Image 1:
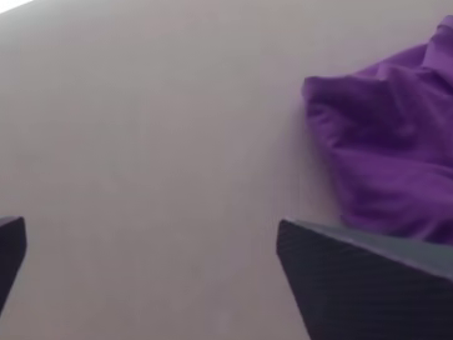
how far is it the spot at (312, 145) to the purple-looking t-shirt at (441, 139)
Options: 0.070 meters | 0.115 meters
0.115 meters
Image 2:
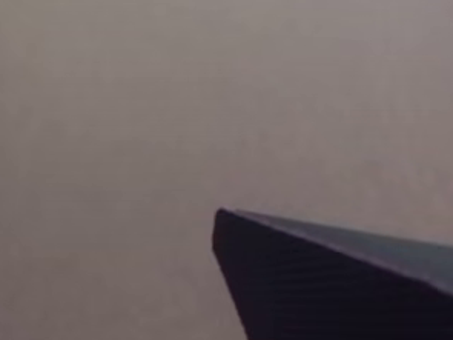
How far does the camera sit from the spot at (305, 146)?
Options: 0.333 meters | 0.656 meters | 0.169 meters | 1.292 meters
0.333 meters
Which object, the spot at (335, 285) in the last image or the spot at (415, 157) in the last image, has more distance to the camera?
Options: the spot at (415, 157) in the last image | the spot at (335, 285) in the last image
the spot at (415, 157) in the last image
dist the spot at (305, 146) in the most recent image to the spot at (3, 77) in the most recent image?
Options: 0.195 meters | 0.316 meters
0.195 meters
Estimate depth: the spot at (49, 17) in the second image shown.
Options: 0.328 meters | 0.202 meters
0.328 meters
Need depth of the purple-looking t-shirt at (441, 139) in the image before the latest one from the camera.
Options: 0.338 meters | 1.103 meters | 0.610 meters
0.338 meters
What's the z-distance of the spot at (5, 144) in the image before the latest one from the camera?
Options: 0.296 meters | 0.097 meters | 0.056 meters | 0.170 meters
0.296 meters
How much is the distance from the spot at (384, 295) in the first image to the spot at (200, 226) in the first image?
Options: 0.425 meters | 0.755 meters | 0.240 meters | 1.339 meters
0.240 meters
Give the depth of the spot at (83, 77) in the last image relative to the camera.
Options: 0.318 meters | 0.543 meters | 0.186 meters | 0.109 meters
0.318 meters
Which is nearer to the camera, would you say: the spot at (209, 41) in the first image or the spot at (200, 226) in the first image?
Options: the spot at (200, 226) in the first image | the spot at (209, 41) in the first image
the spot at (200, 226) in the first image
